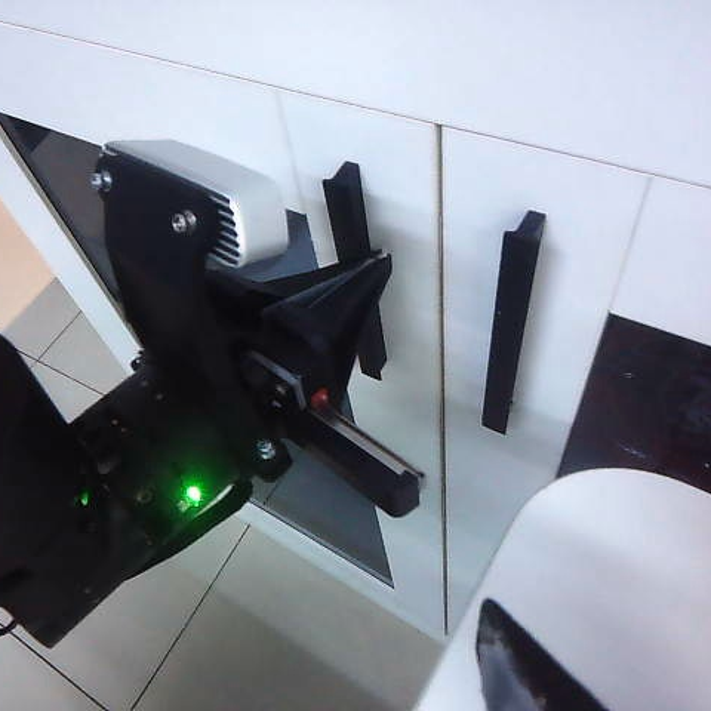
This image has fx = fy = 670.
gripper advance to level with the handle at (522, 243): 16.2 cm
the handle at (522, 243) sideways correction: 9.3 cm right
